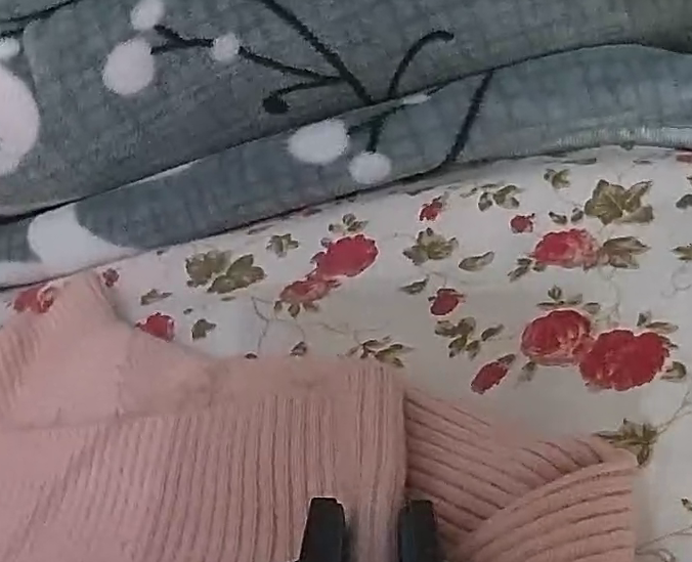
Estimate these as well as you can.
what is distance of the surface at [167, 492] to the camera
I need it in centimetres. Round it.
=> Depth: 14 centimetres.
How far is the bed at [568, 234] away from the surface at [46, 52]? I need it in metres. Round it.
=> About 0.21 metres.
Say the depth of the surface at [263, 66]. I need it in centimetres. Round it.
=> I'd say 22 centimetres.
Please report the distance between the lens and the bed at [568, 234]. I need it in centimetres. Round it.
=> I'd estimate 19 centimetres.
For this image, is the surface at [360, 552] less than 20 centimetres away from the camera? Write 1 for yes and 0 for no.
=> 1
